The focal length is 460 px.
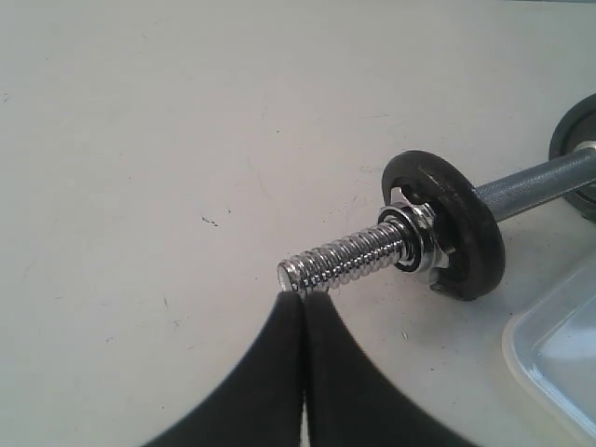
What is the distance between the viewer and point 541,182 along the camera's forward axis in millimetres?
272

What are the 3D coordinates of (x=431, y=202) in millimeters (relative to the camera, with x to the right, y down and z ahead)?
(69, 0, 234)

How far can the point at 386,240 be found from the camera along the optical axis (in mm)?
230

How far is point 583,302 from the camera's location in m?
0.279

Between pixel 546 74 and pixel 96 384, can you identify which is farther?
pixel 546 74

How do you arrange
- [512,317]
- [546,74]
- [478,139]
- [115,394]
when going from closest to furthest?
[115,394], [512,317], [478,139], [546,74]

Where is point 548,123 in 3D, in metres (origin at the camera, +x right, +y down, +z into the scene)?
(0.236, -0.074, 0.433)

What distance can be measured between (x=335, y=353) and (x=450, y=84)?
17.93 inches

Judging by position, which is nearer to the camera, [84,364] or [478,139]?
[84,364]

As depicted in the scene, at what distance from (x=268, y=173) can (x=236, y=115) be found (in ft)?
0.300

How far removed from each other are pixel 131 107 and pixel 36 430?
279mm

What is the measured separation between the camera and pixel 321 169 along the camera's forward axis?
359 mm

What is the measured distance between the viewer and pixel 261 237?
11.85 inches

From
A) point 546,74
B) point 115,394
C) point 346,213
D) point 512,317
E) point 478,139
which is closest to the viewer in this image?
point 115,394

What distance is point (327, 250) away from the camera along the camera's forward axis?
0.717ft

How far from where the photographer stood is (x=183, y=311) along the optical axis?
258 mm

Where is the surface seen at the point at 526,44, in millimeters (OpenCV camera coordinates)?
(288, -198, 578)

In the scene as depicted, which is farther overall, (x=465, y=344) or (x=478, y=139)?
(x=478, y=139)

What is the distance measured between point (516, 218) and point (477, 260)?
134mm

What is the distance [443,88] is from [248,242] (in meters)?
0.296

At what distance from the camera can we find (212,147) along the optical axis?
373 millimetres

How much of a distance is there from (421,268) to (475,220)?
0.038m

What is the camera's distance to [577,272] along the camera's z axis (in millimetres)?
294
